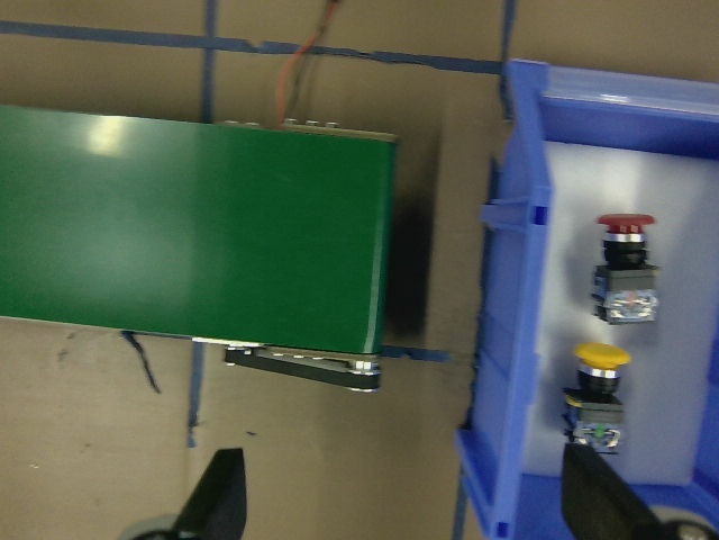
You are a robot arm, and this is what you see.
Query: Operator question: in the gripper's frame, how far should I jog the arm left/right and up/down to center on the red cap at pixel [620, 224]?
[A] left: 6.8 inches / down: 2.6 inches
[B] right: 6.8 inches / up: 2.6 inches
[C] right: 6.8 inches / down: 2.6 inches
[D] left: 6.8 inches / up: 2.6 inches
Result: [B]
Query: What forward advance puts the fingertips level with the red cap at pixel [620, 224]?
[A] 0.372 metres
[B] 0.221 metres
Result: [B]
